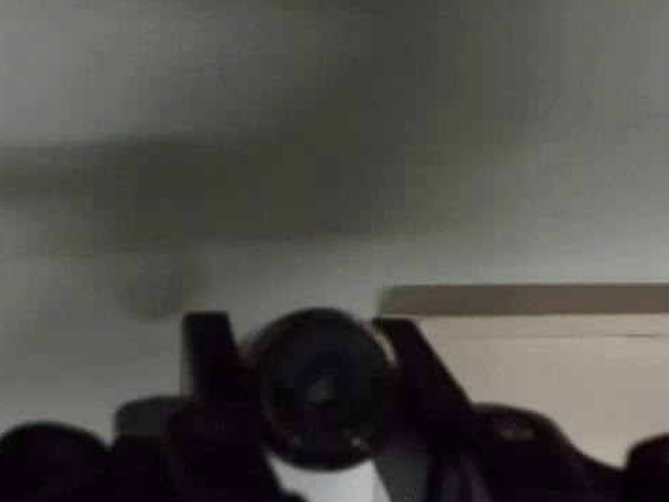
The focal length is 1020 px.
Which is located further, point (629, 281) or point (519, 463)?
point (629, 281)

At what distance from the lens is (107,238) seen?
0.925 feet

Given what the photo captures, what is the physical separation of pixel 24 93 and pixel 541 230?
17.0 cm

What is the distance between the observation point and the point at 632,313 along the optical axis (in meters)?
0.35

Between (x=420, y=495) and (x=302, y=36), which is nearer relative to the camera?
(x=420, y=495)

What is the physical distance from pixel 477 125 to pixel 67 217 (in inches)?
5.28

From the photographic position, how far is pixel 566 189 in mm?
351

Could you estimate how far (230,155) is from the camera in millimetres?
299

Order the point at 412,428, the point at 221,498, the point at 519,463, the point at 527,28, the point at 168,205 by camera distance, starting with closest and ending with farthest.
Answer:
the point at 221,498, the point at 519,463, the point at 412,428, the point at 168,205, the point at 527,28

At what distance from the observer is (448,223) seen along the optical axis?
1.086ft

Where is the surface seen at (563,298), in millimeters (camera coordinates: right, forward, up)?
(71, 348, -15)

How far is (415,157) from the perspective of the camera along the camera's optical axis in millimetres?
326

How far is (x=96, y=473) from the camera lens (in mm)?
114

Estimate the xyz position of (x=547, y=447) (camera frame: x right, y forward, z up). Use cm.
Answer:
(2.5, 13.3, -2.4)

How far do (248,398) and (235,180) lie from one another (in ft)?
0.54

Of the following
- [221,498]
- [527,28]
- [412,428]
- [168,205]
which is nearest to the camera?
[221,498]

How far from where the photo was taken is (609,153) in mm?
358

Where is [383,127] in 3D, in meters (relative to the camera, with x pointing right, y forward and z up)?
(0.013, 0.321, 0.038)

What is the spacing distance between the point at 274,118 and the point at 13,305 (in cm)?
9.5

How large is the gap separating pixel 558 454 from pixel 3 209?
183 mm

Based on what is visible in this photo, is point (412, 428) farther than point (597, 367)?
No

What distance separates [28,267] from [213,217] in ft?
0.18

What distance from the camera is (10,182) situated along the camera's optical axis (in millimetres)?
270
